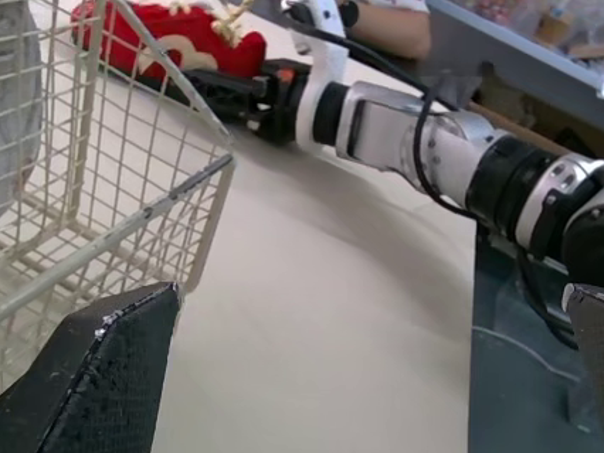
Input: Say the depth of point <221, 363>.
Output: 0.270 meters
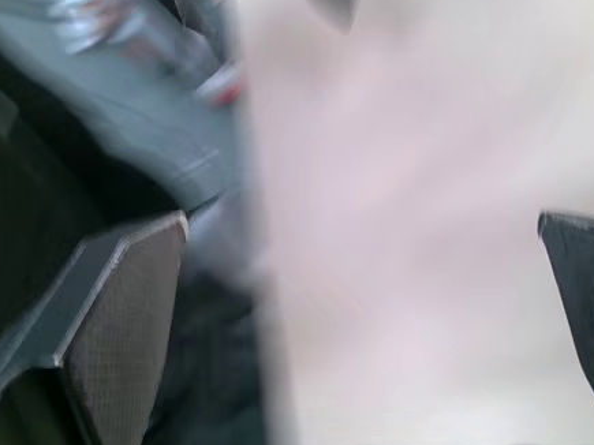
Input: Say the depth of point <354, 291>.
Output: 0.246 meters
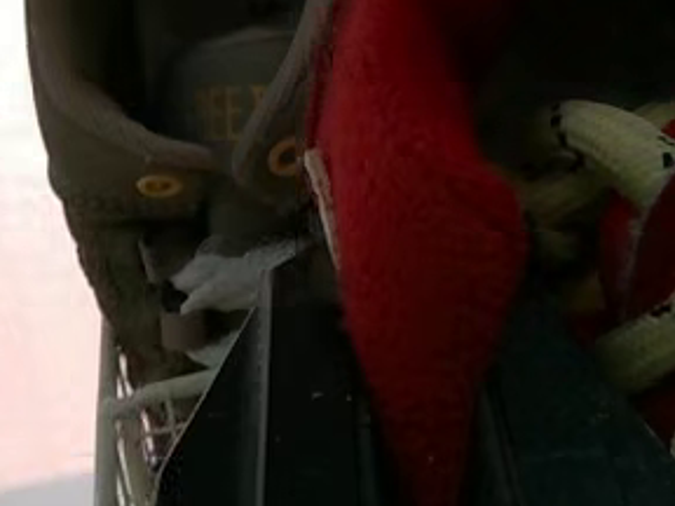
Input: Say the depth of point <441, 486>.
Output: 0.068 meters
